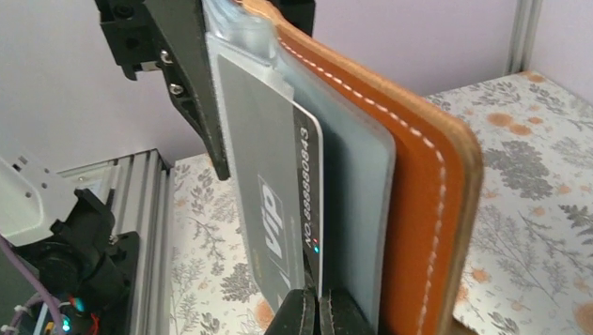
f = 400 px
The point at (305, 194) vs the point at (27, 55): is the first one farther from the camera? True or false?
=> False.
The point at (381, 128) vs the point at (590, 251), which is nearer the lens?
=> point at (381, 128)
I want to know how far the point at (340, 259) is from the camera. I need it in centimetres. Just the number.
=> 8.7
Give me the depth of the point at (420, 142). I need it in centimetres. Just the number.
=> 6.2
the depth at the point at (466, 194) (centimetres)? Just the number.
=> 5.8
what is distance between the point at (466, 194) and the point at (305, 194)
I need it in centimetres. Just the number.
=> 4.0
